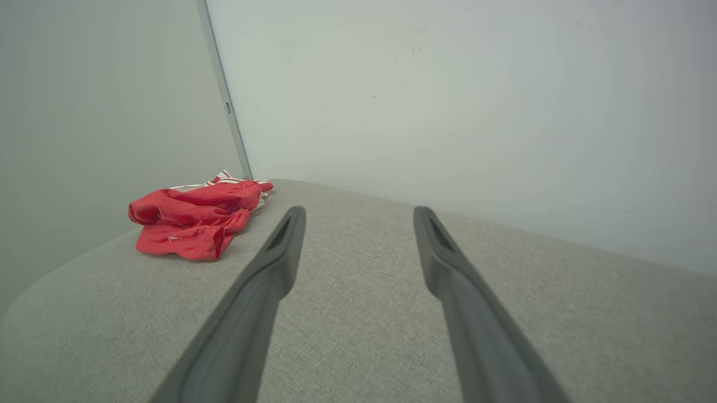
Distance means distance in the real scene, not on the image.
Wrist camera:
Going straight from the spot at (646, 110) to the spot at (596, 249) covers twenty-four centimetres.
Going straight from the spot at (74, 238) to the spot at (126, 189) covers eighteen centimetres.
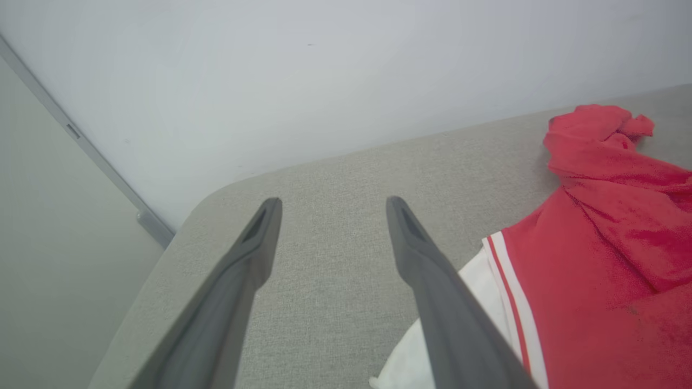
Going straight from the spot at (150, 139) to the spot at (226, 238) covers forty-seven centimetres.
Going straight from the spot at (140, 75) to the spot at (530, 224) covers seventy-five centimetres.
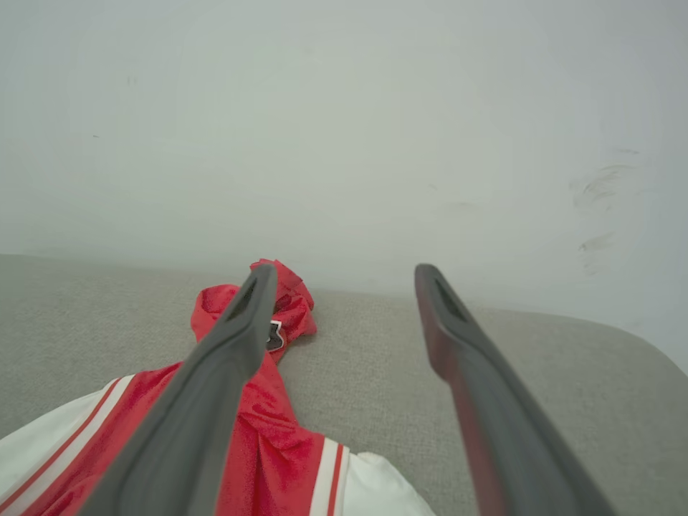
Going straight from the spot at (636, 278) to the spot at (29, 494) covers seventy-eight centimetres.
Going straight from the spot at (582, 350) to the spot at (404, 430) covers twenty-three centimetres.
